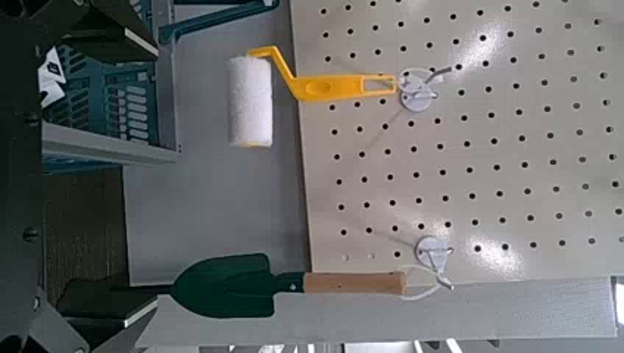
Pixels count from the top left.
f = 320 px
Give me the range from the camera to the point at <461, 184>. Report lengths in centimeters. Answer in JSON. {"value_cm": 35.1}
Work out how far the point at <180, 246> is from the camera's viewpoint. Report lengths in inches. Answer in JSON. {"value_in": 16.5}
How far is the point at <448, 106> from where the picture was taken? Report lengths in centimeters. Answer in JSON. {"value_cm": 35.4}
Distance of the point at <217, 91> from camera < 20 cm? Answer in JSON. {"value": false}
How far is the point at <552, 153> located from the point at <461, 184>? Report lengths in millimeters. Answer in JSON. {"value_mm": 101}
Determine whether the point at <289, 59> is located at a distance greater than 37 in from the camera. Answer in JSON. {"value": false}
